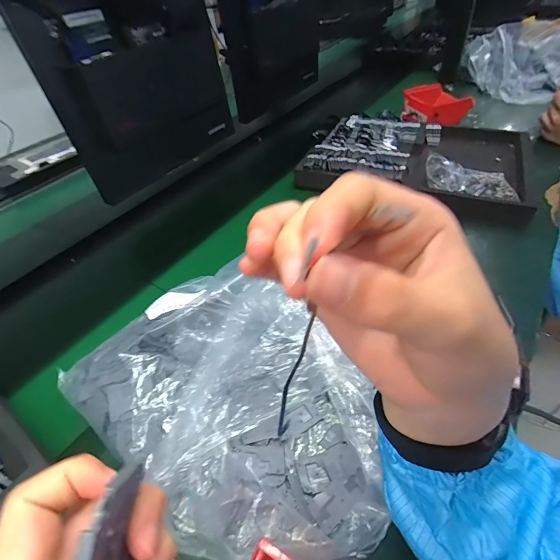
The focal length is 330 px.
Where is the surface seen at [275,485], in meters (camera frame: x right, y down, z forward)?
(-0.005, 0.192, 0.313)

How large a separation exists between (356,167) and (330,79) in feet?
4.216

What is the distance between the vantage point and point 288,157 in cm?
81.3

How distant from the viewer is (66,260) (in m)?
0.594

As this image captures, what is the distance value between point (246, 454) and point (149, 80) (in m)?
0.638

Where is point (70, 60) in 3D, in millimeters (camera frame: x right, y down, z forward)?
(-310, -325, 495)

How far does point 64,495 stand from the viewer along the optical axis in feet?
0.394

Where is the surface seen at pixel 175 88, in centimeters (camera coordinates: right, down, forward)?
(-20.4, -37.4, 65.3)

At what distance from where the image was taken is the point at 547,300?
75.0 cm

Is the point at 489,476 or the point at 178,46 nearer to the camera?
the point at 489,476

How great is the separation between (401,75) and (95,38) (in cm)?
105.6

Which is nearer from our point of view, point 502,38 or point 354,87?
point 502,38

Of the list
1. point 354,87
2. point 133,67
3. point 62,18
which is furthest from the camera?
point 354,87

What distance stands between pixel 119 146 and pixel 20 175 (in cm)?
41.2

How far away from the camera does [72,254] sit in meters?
0.599

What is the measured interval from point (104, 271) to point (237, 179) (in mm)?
386

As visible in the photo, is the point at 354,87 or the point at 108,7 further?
the point at 354,87

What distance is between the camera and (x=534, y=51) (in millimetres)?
808

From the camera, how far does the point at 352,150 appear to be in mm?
682

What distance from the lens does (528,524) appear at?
0.199 meters

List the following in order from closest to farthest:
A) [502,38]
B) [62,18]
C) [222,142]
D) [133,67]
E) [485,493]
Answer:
[485,493] < [62,18] < [133,67] < [222,142] < [502,38]

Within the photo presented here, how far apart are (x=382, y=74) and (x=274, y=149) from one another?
676 mm

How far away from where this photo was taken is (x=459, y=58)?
927 mm
